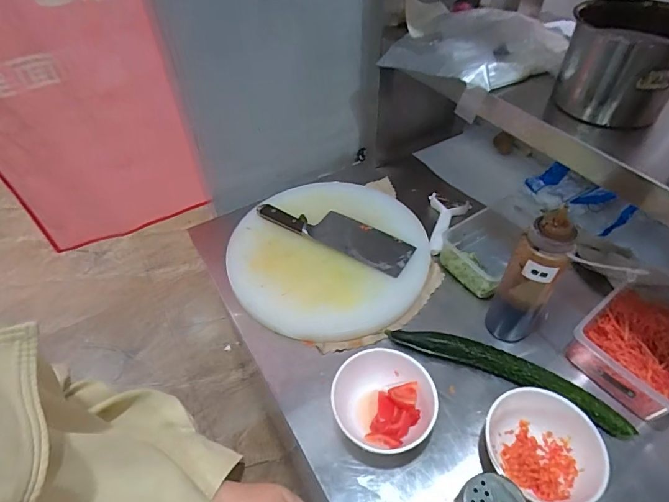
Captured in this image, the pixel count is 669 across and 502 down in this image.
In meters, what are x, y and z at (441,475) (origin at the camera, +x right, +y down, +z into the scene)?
(0.138, 0.289, 0.529)

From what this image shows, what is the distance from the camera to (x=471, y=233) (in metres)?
0.791

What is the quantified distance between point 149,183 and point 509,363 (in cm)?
78.2

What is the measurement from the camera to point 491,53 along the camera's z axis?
2.060ft

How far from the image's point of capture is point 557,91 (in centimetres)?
58.6

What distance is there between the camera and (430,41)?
720 mm

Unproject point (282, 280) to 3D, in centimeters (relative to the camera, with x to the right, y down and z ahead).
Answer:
(-9.0, 5.2, 72.2)

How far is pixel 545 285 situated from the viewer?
0.560 meters

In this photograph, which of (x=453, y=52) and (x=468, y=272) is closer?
(x=453, y=52)

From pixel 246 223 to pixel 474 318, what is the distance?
464mm

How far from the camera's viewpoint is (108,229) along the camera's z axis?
921 mm

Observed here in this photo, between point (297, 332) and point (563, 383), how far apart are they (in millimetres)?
400

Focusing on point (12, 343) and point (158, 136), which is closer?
point (12, 343)

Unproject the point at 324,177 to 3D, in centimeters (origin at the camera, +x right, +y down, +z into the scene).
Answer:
(-2.3, -17.1, 95.8)

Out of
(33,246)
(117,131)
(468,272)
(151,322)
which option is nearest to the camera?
(468,272)

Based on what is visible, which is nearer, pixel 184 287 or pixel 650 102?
pixel 650 102

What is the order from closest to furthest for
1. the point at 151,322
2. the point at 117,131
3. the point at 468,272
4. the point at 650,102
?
the point at 650,102 < the point at 468,272 < the point at 117,131 < the point at 151,322

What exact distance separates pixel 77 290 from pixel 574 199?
2.002 m

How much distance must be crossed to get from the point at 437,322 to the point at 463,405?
0.168 m

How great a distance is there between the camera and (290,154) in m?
0.975

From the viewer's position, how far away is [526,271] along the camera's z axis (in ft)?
1.783

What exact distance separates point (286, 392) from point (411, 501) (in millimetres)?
223

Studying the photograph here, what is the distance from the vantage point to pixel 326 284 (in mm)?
715
